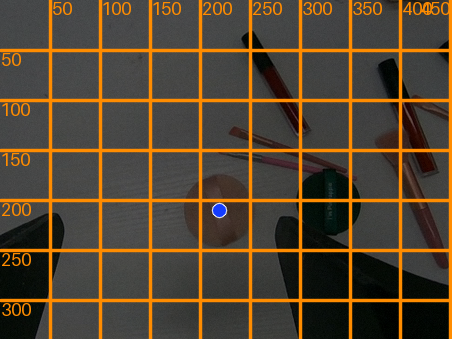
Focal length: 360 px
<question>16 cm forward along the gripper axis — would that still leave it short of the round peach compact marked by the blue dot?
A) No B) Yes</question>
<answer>A)</answer>
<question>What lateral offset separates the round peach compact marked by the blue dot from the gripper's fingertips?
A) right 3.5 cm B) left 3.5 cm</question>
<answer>A)</answer>
